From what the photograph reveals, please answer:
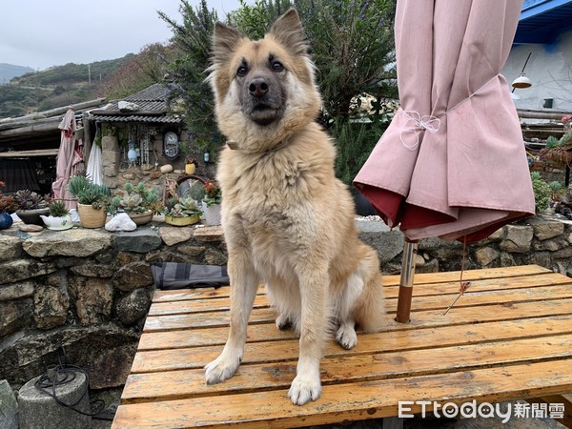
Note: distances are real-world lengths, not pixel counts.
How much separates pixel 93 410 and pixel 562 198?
191 inches

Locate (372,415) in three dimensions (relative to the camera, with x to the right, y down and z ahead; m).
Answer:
(0.33, 0.76, 1.40)

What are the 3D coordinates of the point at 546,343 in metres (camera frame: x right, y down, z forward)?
(1.27, 0.63, 1.80)

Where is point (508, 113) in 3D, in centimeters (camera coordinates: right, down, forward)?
(88, -40, 146)

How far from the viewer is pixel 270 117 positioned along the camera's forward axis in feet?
5.42

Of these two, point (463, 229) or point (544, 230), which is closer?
point (463, 229)

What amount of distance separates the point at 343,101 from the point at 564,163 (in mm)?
2740

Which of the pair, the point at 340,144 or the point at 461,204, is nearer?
the point at 461,204

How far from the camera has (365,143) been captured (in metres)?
4.23

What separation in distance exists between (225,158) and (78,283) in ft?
6.64

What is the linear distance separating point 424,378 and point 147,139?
832 cm

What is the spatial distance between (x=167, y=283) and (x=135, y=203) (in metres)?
0.92

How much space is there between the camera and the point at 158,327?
79.4 inches

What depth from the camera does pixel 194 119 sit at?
16.1ft

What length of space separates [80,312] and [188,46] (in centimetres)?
329

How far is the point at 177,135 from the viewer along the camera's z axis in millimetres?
8648

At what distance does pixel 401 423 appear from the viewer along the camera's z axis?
2041 mm

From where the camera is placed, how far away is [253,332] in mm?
2012

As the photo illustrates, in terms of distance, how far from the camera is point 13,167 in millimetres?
10555

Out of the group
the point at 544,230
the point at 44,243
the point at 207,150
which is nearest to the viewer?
the point at 44,243

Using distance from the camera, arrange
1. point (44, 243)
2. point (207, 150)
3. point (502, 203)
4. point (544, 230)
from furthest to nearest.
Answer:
1. point (207, 150)
2. point (544, 230)
3. point (44, 243)
4. point (502, 203)

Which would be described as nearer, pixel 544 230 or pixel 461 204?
pixel 461 204

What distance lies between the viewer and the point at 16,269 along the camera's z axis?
9.18 ft
